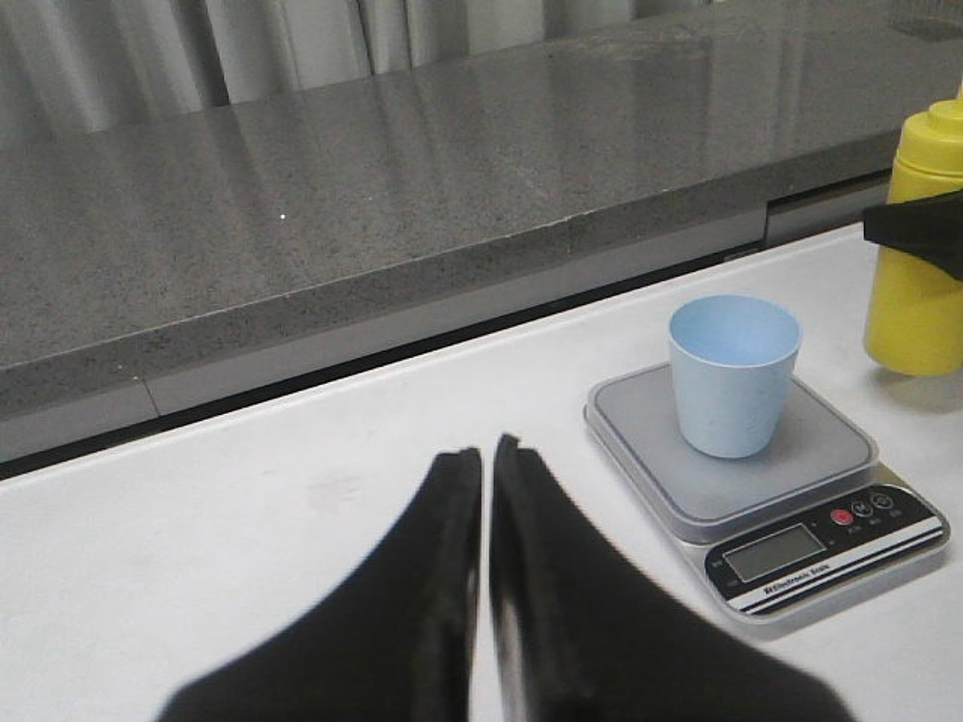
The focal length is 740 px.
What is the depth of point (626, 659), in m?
0.061
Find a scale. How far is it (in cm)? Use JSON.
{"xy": [796, 549], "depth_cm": 42.2}
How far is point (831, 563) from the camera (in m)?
0.413
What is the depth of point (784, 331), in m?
0.439
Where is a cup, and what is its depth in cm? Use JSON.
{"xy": [732, 372], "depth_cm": 41.1}
